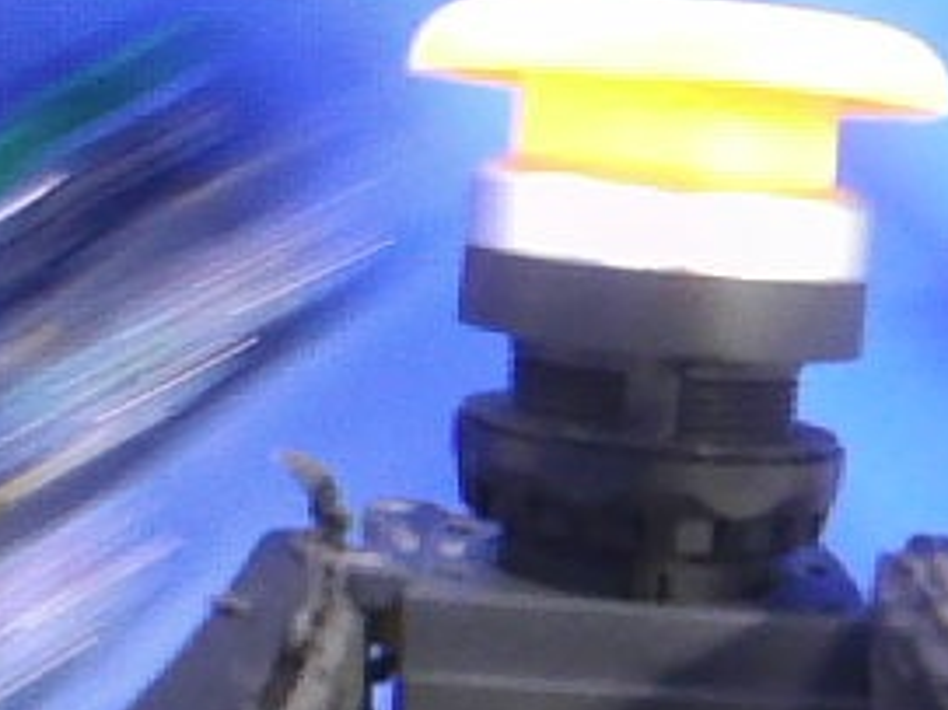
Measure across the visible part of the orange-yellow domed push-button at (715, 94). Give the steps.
Physical size ≈ 3.3 cm
Endpoints: (410, 69), (946, 114)
Size in the image = √((946 - 410)² + (114 - 69)²) = 538 px
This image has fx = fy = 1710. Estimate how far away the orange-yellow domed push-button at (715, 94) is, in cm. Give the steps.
Distance = focal length · physical size / size in the image = 1710 · 3.3 / 538 = 10.5 cm
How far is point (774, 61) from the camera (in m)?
0.096
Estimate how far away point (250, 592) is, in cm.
9.7
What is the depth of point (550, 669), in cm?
10.2
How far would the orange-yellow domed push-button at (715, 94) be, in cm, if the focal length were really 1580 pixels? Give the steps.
Distance = focal length · physical size / size in the image = 1580 · 3.3 / 538 = 9.7 cm
